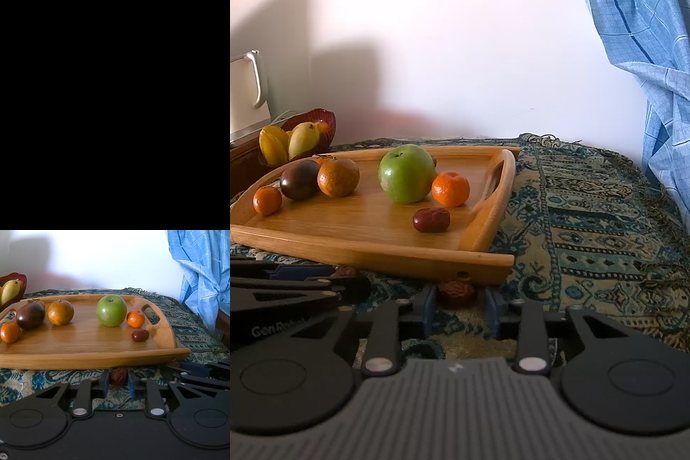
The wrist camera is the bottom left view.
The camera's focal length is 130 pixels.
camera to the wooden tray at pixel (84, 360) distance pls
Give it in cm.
15.8 centimeters
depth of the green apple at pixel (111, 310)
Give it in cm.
22.4 centimeters
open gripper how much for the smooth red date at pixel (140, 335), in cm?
2.1 centimeters
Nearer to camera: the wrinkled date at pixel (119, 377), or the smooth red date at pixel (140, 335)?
the wrinkled date
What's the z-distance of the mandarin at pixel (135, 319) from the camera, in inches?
9.6 inches
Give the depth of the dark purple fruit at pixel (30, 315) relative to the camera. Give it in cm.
20.2 centimeters
